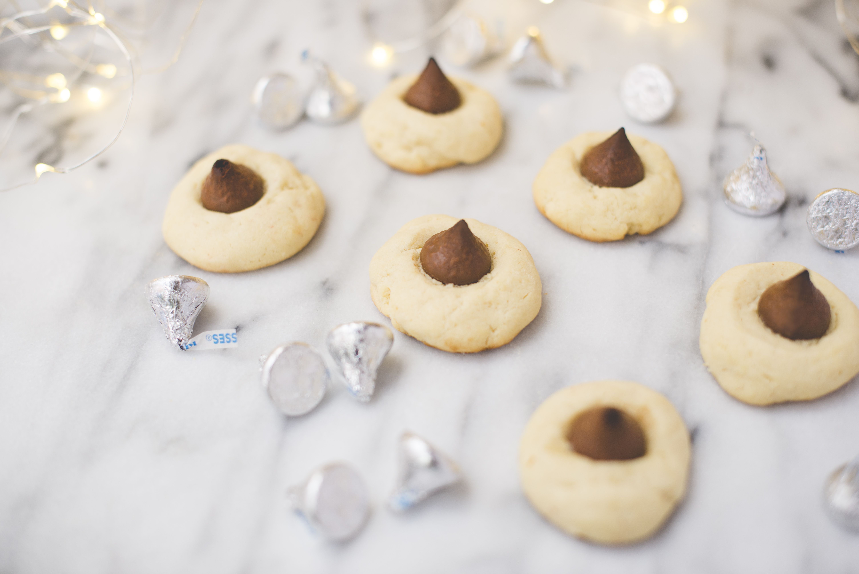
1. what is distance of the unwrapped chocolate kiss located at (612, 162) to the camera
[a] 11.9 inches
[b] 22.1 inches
[a] 11.9 inches
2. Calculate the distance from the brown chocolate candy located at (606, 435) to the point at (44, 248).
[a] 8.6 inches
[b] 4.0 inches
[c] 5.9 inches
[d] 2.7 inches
[a] 8.6 inches
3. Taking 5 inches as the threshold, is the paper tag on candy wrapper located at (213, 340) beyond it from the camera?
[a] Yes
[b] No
[a] Yes
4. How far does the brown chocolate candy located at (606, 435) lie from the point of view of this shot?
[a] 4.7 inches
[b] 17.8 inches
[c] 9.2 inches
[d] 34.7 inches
[c] 9.2 inches
